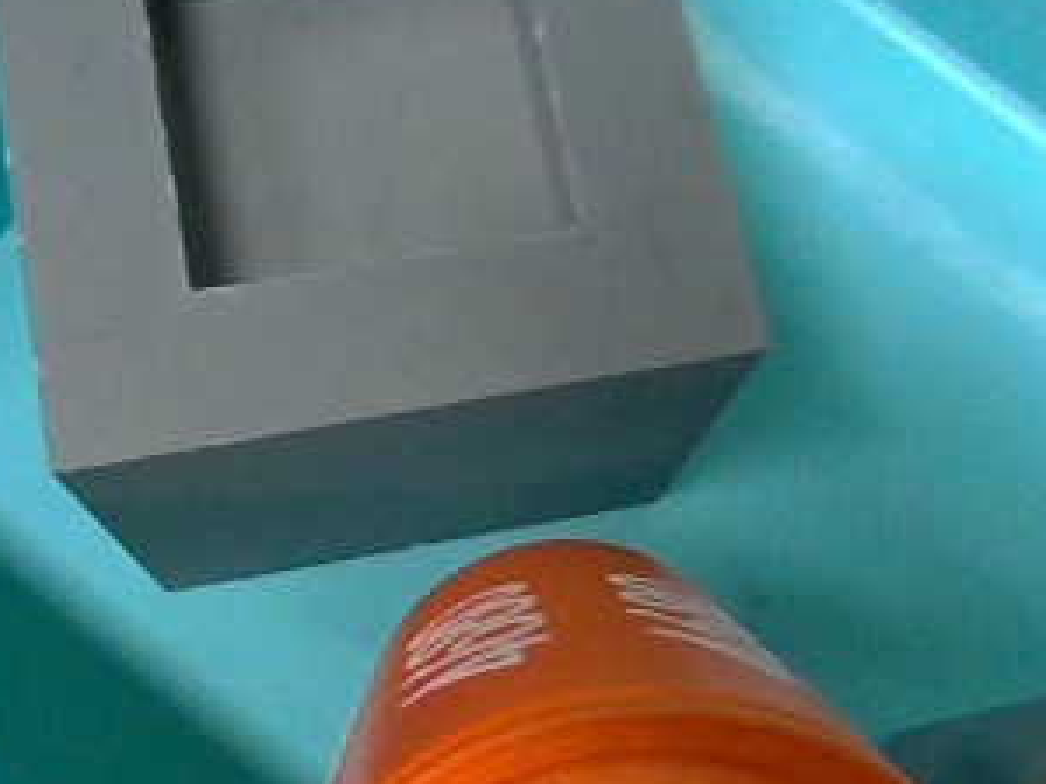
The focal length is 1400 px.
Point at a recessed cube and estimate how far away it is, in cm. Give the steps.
Pixel: (383, 257)
Edge pixels: (19, 218), (708, 119)
Span in pixels = sqrt((708 - 19)^2 + (218 - 119)^2) = 696 px
True span: about 8.6 cm
Distance from the camera = focal length * true span / span in pixels = 1400 * 8.6 / 696 = 17.3 cm
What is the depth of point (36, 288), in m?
0.167
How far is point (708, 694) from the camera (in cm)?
7.7
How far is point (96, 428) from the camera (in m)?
0.164
